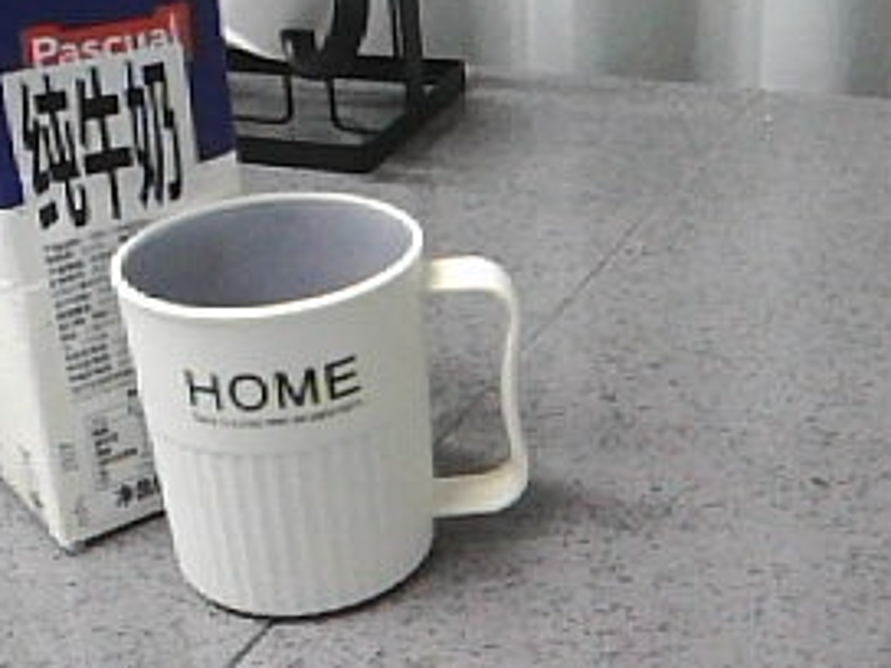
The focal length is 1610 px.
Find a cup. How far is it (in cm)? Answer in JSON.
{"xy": [306, 315], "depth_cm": 39.9}
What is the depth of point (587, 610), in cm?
44.7
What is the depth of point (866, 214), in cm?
67.3
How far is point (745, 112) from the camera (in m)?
0.787
